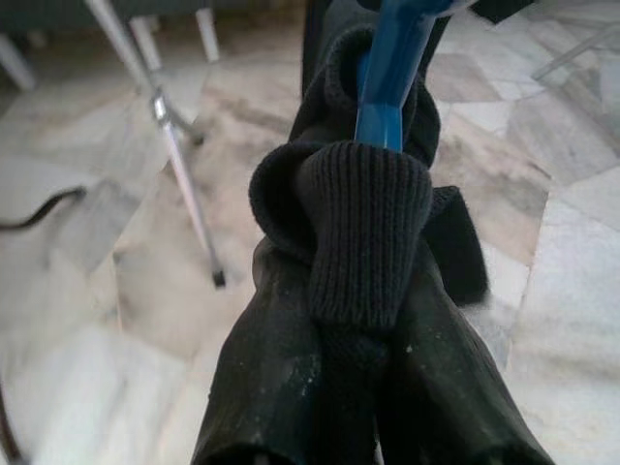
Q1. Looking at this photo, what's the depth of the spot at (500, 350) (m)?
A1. 0.725

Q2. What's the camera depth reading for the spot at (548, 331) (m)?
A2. 0.744

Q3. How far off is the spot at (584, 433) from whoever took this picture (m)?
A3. 0.652

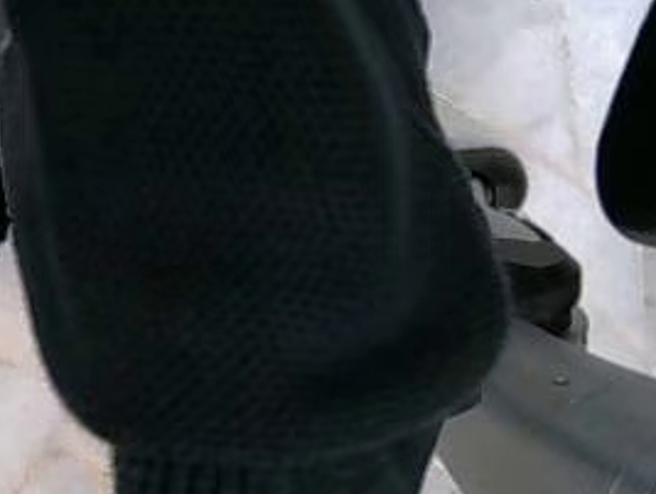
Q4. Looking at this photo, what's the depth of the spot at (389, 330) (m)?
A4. 0.071

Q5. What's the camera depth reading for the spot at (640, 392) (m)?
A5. 0.330

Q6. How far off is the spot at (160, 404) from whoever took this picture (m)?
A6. 0.065

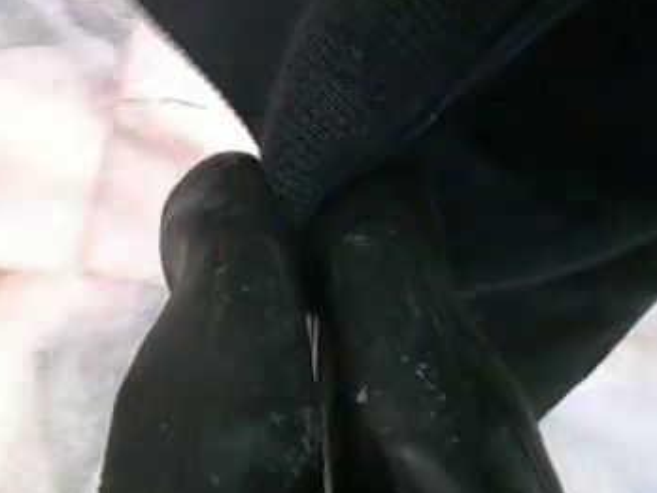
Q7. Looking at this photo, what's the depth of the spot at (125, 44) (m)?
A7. 0.789

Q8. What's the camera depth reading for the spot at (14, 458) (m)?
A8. 0.652

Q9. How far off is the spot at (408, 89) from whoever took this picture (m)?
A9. 0.070

